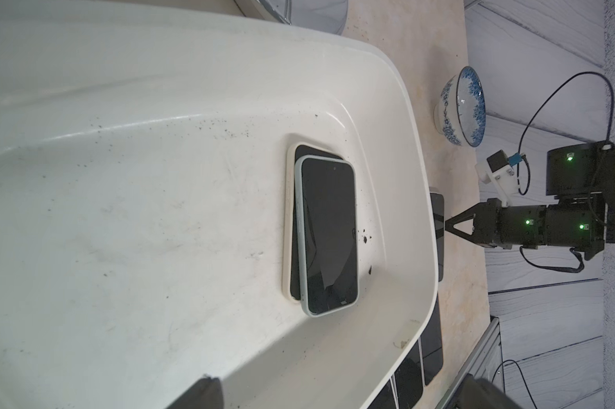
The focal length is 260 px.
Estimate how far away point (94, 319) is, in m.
0.165
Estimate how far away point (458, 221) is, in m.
0.439
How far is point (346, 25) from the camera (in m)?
0.318
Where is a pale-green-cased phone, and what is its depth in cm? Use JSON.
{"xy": [328, 235], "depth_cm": 27.2}
